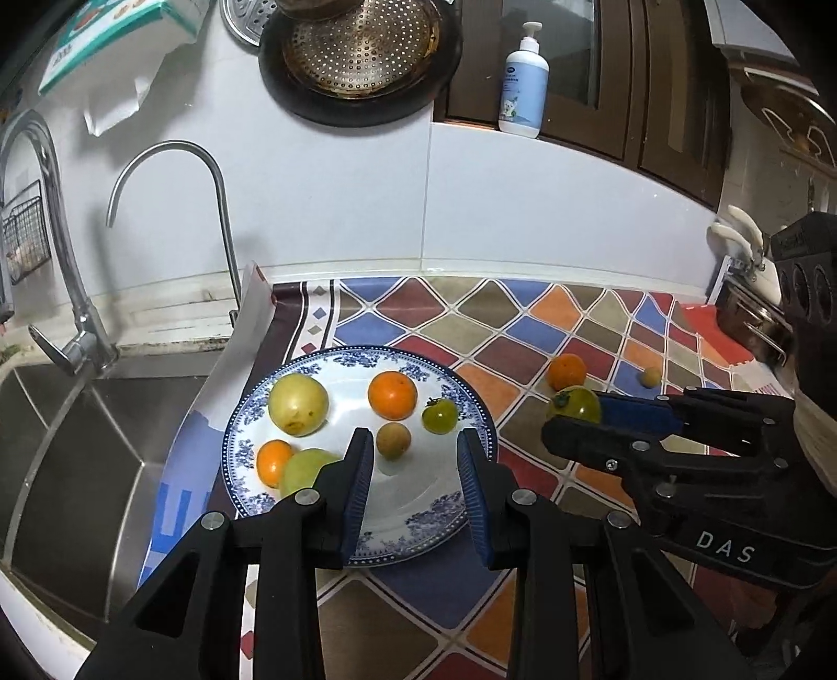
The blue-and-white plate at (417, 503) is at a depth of 8in.
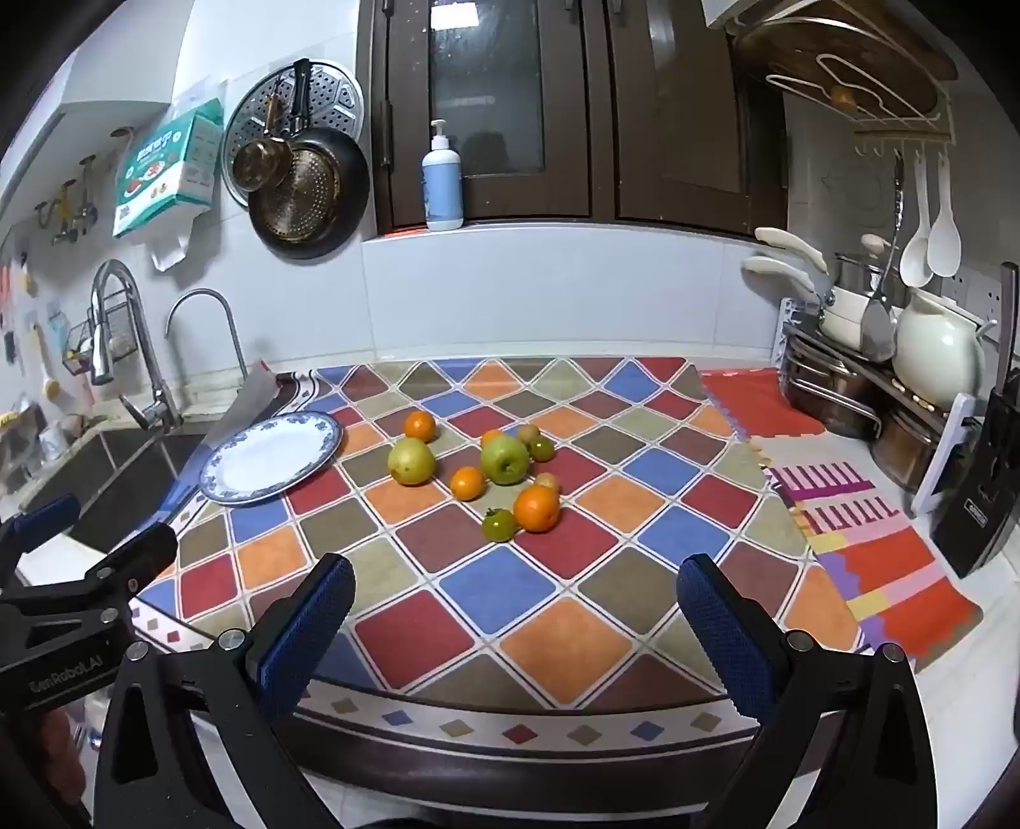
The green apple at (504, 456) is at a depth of 15in.
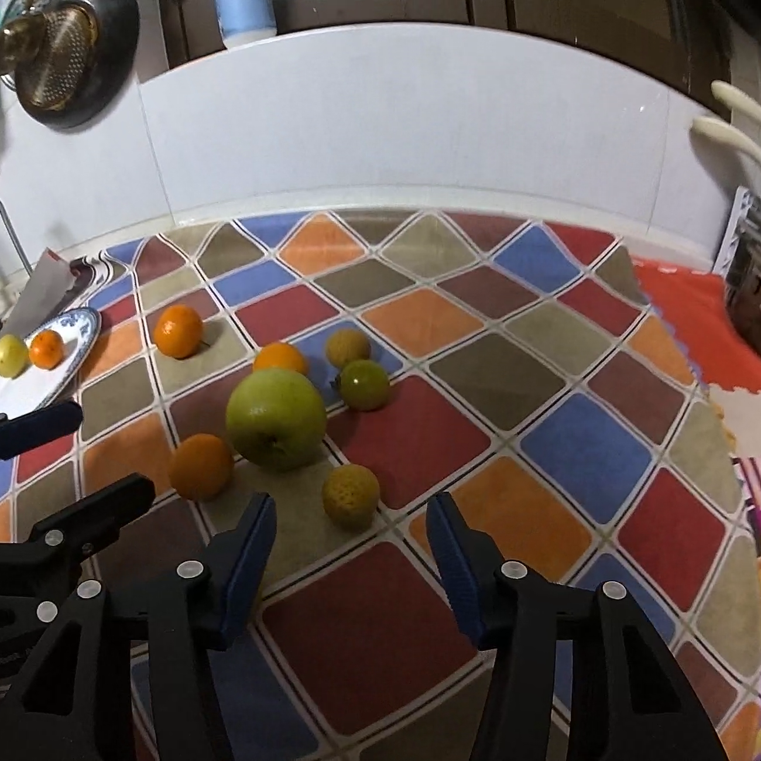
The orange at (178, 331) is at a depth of 9in.
